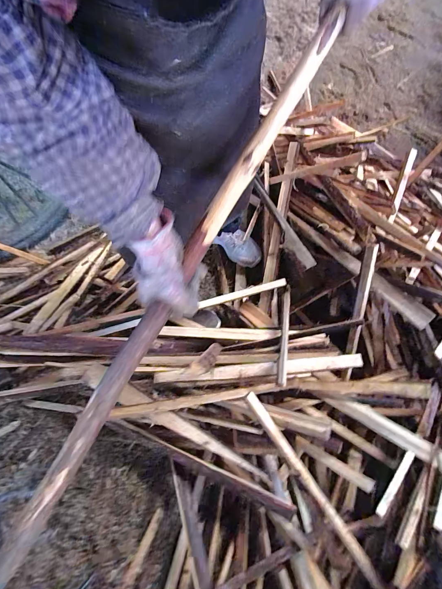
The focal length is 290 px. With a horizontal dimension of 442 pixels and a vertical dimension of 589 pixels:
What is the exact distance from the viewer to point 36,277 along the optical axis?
2.889 feet

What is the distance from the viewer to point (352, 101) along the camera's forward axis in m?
1.285

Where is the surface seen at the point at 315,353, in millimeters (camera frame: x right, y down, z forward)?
(233, 144, 707)

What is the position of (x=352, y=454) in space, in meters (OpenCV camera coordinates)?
(0.325, 0.393, 0.706)

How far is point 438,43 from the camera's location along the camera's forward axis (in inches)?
56.38

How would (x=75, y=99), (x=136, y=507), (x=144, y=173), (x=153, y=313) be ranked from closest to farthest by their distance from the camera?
(x=75, y=99), (x=144, y=173), (x=153, y=313), (x=136, y=507)

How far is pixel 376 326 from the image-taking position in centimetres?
76.3

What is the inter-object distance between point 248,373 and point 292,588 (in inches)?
17.19

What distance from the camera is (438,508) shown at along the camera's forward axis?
56.5cm

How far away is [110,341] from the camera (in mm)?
786

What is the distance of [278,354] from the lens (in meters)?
0.686

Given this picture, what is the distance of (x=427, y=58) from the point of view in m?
1.398

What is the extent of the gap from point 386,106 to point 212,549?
1.732 metres

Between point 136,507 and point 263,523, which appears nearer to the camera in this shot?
point 263,523

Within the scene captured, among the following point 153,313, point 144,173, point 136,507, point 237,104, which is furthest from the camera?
point 136,507

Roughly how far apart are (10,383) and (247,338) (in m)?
0.640

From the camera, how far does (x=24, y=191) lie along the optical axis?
1.051 m

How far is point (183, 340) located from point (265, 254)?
1.205ft

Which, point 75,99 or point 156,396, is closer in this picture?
point 75,99

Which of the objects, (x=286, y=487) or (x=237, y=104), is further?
(x=286, y=487)

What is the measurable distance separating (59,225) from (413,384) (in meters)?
1.115

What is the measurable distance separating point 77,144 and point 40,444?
79.7 cm

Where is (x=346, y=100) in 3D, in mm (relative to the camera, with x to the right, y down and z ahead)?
(566, -871, 1284)
